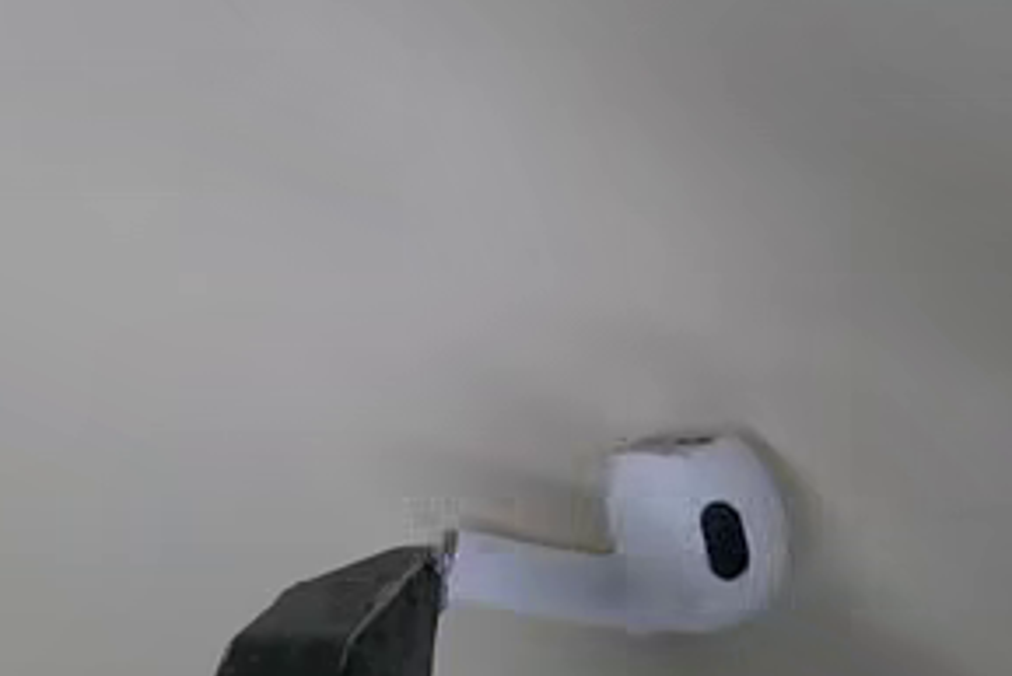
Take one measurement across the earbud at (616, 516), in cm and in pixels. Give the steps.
True size ≈ 1.5 cm
Endpoints: (616, 453), (616, 625)
Size in the image = 625 - 453 = 172 px
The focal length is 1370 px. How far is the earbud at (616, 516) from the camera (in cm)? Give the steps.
Depth = focal length * true size / size in the image = 1370 * 1.5 / 172 = 11.9 cm
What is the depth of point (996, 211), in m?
0.113
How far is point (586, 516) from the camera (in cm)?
12.3
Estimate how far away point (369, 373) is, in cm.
12.5
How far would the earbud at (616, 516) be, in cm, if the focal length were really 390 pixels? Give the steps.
Depth = focal length * true size / size in the image = 390 * 1.5 / 172 = 3.4 cm
